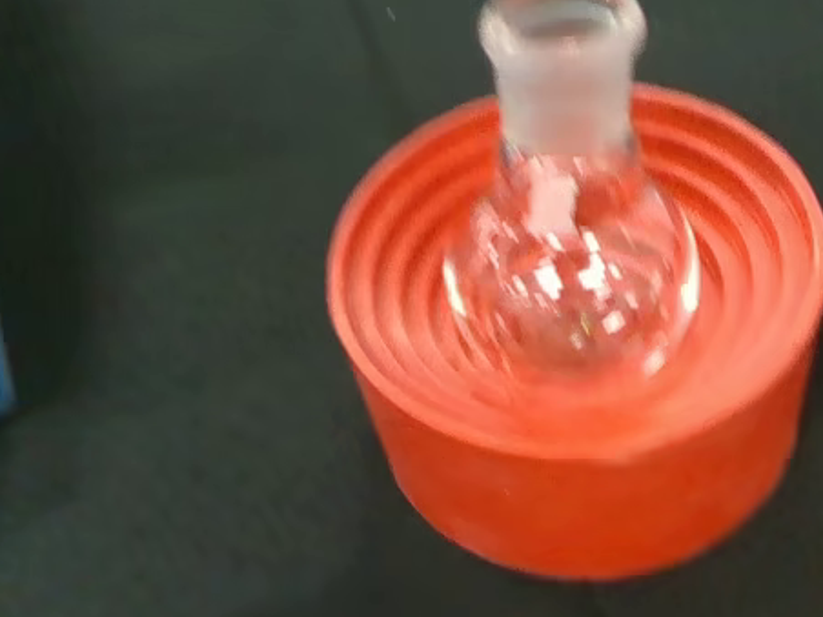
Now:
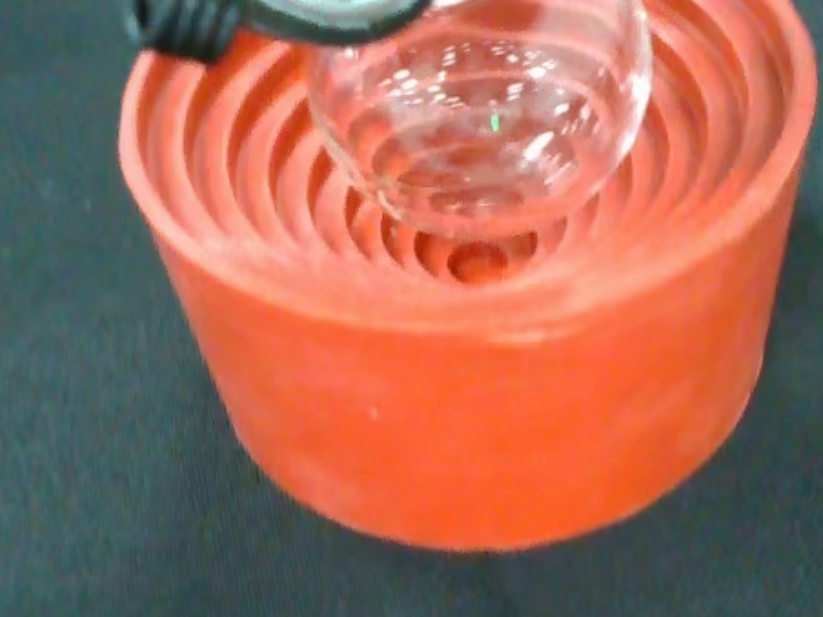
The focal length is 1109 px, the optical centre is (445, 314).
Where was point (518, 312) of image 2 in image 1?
[611, 439]
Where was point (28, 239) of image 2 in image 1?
[232, 321]
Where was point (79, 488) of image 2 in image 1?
[289, 523]
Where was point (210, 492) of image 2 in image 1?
[383, 529]
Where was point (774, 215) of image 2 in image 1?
[792, 362]
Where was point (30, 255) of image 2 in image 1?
[234, 335]
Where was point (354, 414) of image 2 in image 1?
[495, 494]
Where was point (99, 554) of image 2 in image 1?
[307, 573]
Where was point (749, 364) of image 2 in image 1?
[780, 448]
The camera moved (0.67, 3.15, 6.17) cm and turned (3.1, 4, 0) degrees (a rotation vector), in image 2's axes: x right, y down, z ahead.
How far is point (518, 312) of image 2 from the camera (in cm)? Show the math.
In image 1: (611, 439)
Lens distortion: small
Corrected for the turn = (611, 439) rotated by (-3.1, -4, 0) degrees = (533, 499)
Shift in y = 499 − 312 = 187 px
Pixels from centre = 499 − 314 = 185 px
Depth = (focal length × move down − pixels from centre × move ahead) / shift = (1109 × 3.15 − 185 × 6.17) / 187 = (3493.35 − 1141.45) / 187 = 2351.9 / 187 = 12.6 cm
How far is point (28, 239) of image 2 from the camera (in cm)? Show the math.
In image 1: (232, 321)
Lens distortion: small
Corrected for the turn = (232, 321) rotated by (-3.1, -4, 0) degrees = (150, 382)
Shift in y = 382 − 239 = 143 px
Pixels from centre = 382 − 314 = 68 px
Depth = (focal length × move down − pixels from centre × move ahead) / shift = (1109 × 3.15 − 68 × 6.17) / 143 = (3493.35 − 419.56) / 143 = 3073.79 / 143 = 21.5 cm
